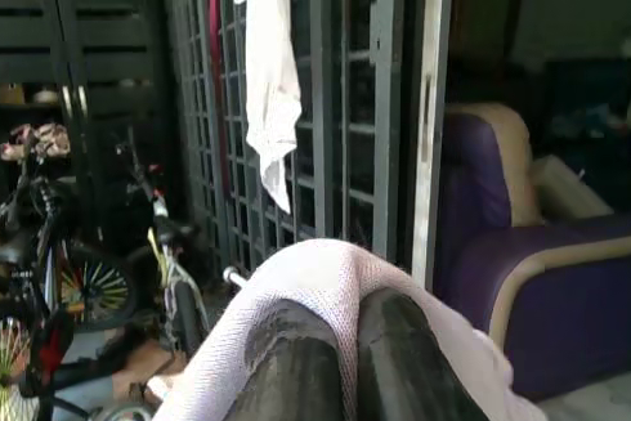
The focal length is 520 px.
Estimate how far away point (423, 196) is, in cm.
102.7
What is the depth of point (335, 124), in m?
1.059
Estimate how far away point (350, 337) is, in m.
0.080
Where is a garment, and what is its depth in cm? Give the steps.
Pixel: (273, 89)
Opposite edges: (246, 97), (299, 93)
Size in pixels = √((299 - 246)² + (97 - 93)²) = 53 px
Real size ≈ 10.9 cm
Distance from the camera = focal length × real size / size in pixels = 520 × 10.9 / 53 = 106.9 cm
